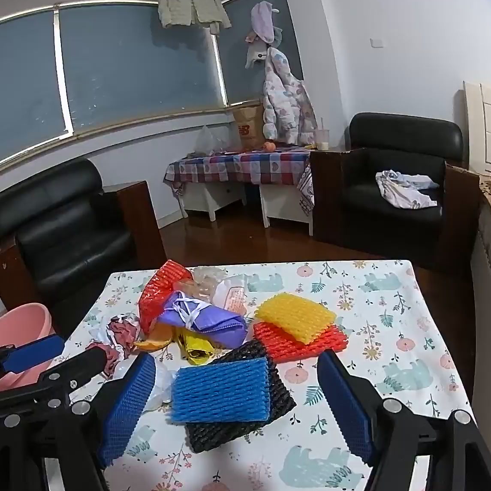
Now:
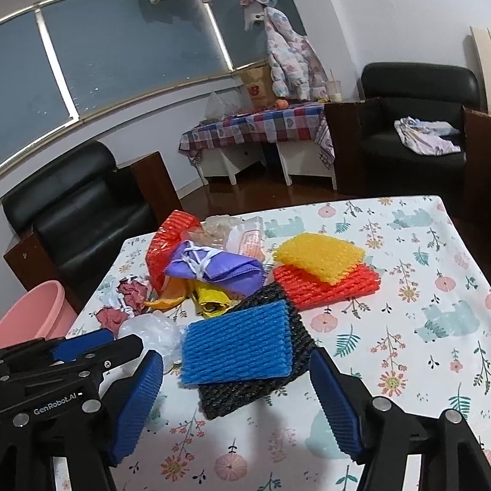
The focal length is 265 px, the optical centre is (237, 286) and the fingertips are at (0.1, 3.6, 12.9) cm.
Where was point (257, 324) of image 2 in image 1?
[241, 376]
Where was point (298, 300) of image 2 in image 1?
[275, 355]
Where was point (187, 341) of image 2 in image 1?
[177, 384]
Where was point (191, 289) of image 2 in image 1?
[178, 334]
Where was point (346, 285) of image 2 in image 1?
[318, 344]
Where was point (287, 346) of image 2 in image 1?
[266, 395]
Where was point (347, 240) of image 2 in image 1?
[321, 301]
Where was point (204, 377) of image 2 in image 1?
[193, 417]
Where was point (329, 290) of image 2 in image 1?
[303, 347]
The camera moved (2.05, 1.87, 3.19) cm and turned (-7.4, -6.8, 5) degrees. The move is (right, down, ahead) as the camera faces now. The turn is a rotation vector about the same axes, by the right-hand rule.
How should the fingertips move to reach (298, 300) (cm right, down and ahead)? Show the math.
Same point in image 1: (275, 355)
Lens distortion: too large to triangulate
Estimated depth ≈ 22.3 cm
Right of the camera = (x − centre x) × depth ÷ focal length = (298 − 237) × 22.3 ÷ 265 = 5.1 cm
Down from the camera = (y − centre y) × depth ÷ focal length = (300 − 286) × 22.3 ÷ 265 = 1.2 cm
From the fingertips = (right, down, depth) − fingertips = (5.1, 1.2, 22.3) − (0.1, 3.6, 12.9) = (5.0, -2.4, 9.4) cm
Between the fingers? no
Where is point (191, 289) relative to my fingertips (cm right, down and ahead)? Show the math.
Same point in image 1: (178, 334)
Lens distortion: too large to triangulate
Estimated depth ≈ 29.3 cm
Right of the camera = (x − centre x) × depth ÷ focal length = (191 − 237) × 29.3 ÷ 265 = -5.1 cm
Down from the camera = (y − centre y) × depth ÷ focal length = (289 − 286) × 29.3 ÷ 265 = 0.3 cm
From the fingertips = (right, down, depth) − fingertips = (-5.1, 0.3, 29.3) − (0.1, 3.6, 12.9) = (-5.2, -3.3, 16.4) cm
Between the fingers? no
